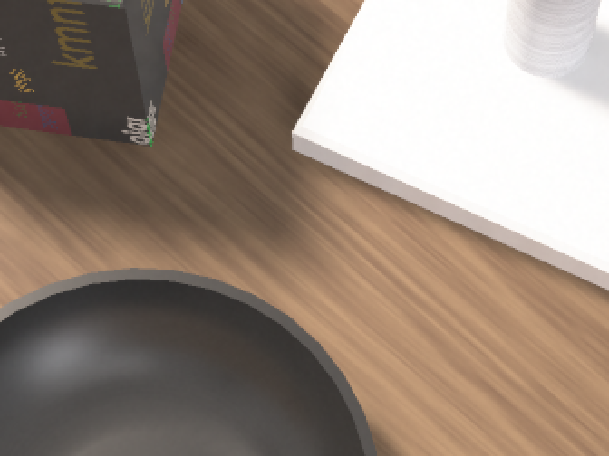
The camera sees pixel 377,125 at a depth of 0.545 metres.
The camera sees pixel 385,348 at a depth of 0.537 metres.
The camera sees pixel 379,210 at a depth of 0.552 metres.
